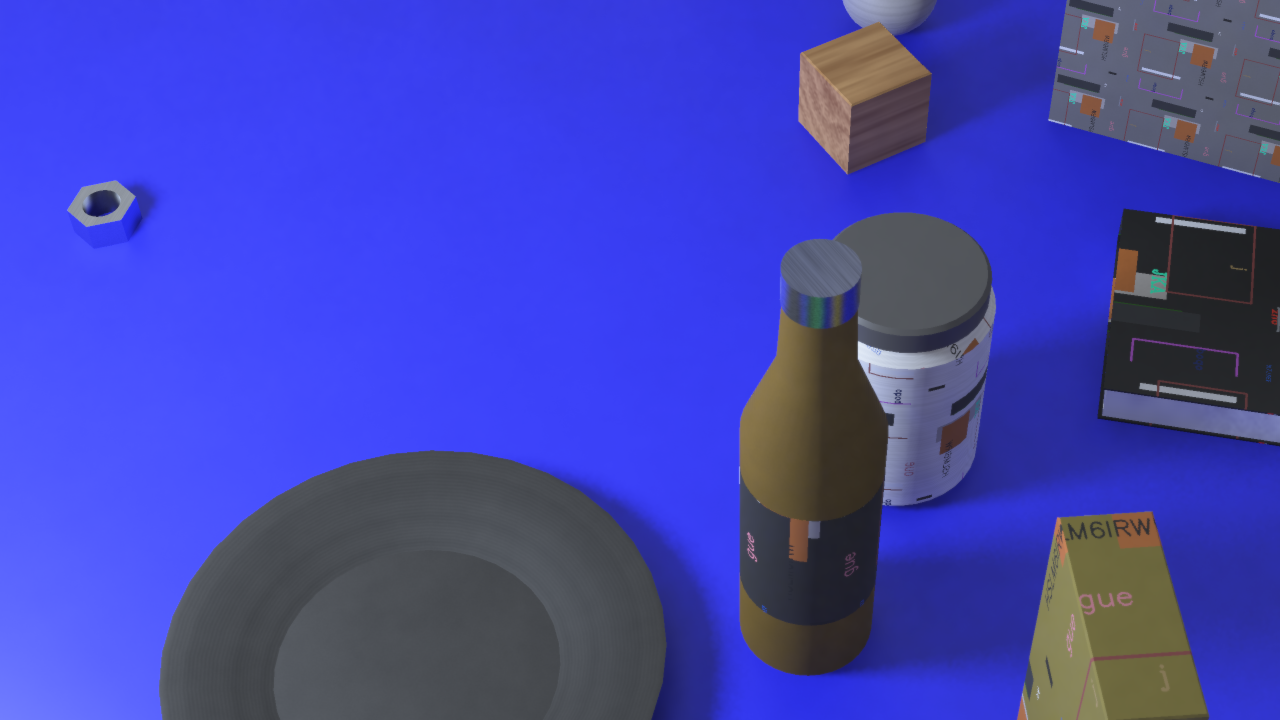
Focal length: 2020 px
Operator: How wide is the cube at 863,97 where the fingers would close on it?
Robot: Somewhere near 79 mm.
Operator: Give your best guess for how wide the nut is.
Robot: Just about 36 mm.
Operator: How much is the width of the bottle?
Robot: Close to 58 mm.
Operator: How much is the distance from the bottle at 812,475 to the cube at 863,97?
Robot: ~340 mm
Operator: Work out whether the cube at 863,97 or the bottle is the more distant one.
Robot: The more distant is the cube.
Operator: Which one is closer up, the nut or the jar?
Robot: It's the jar.
